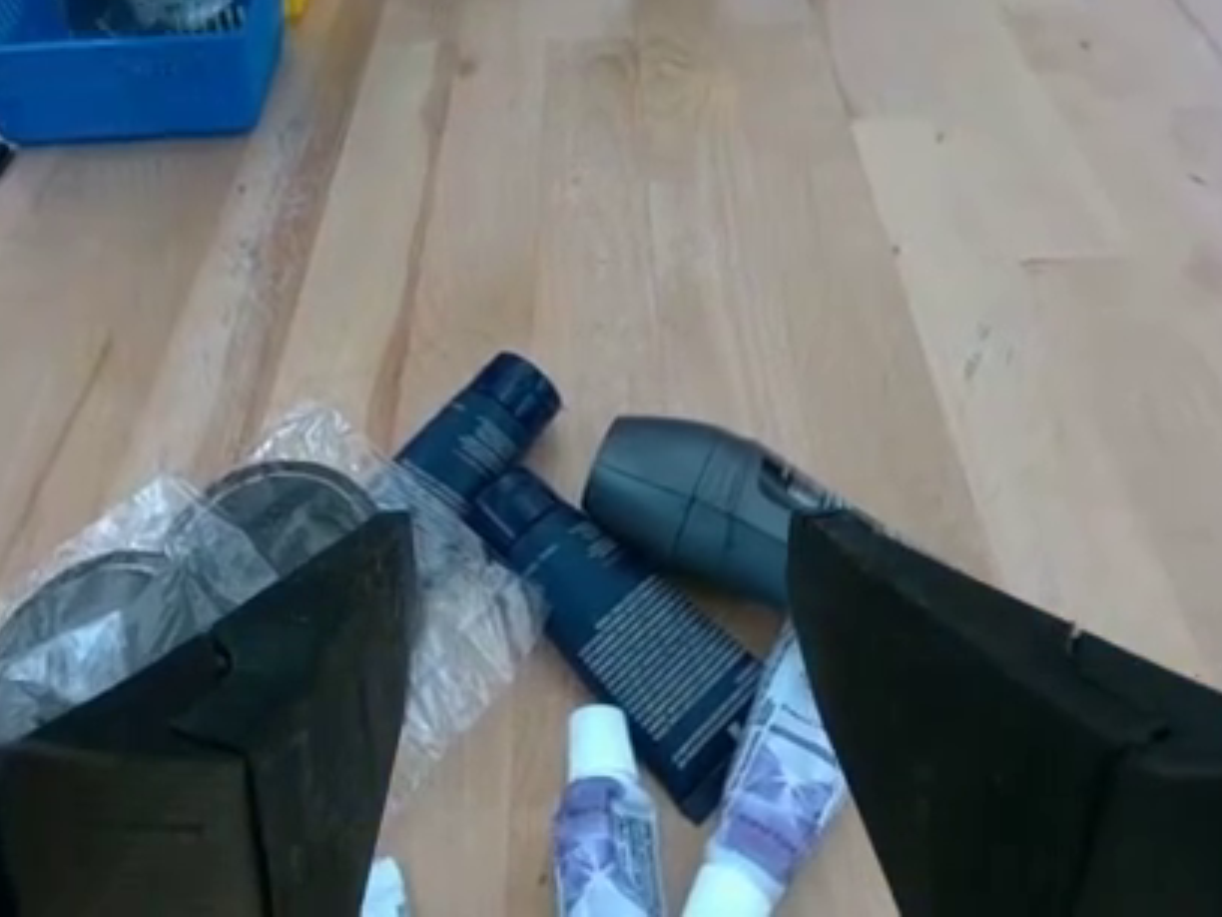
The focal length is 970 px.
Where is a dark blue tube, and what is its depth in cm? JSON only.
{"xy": [561, 585], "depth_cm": 26.7}
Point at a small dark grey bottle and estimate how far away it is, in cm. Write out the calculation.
Location: (696, 498)
Edges: (676, 573), (743, 439)
Apparent span = √((743 - 676)² + (573 - 439)²) = 150 px
Real span ≈ 4.1 cm
Distance from the camera = focal length · real span / apparent span = 970 · 4.1 / 150 = 26.5 cm
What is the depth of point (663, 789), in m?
0.25
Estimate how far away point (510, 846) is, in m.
0.24
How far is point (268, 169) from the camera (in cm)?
44.6
